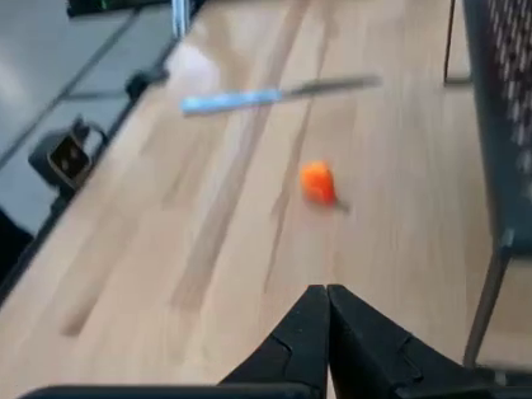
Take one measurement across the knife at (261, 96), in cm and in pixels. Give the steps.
Actual span ≈ 23.4 cm
Edge pixels: (180, 107), (379, 81)
Apparent span = √((379 − 180)² + (107 − 81)²) = 201 px
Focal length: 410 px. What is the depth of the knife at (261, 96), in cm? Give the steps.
Depth = focal length × actual span ÷ apparent span = 410 × 23.4 ÷ 201 = 47.7 cm
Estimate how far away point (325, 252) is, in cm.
31.8
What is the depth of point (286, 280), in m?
0.308
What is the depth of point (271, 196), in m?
0.368
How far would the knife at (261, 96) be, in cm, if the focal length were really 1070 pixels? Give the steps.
Depth = focal length × actual span ÷ apparent span = 1070 × 23.4 ÷ 201 = 124.6 cm
